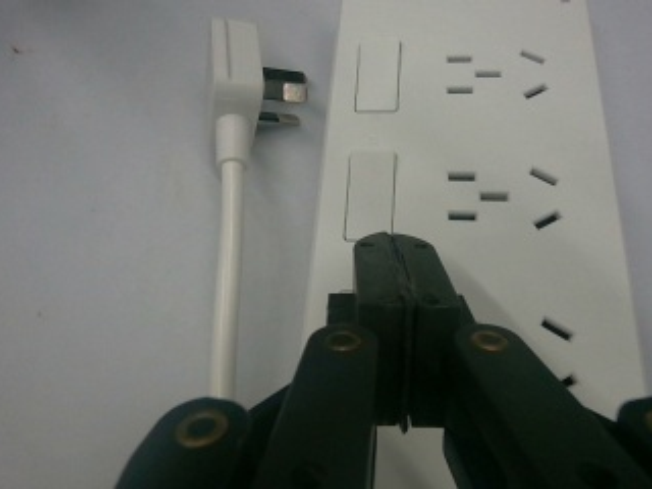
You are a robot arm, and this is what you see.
From the camera, how far is the plug at (239,76)?
141mm.

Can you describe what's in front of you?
A white power strip with slotted sockets and rectangular switches lies on a pale surface, running out of view at the edges. To its left is a white plug with its cable leading down the image. My dark gripper fingers are in the foreground, closed together over part of the strip.

Judge whether point (143,320) lies more than 300mm away from the camera. Return a boolean.
False

What's nearer the camera in this picture, point (145,31) or the rocker switch at (369,196)?
The rocker switch at (369,196).

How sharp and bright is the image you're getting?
It's a little soft and grainy, with dim, muted lighting.

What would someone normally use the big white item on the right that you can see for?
It's for supplying mains power to several electrical devices at once.

Camera distance of point (410,66)?
143mm.

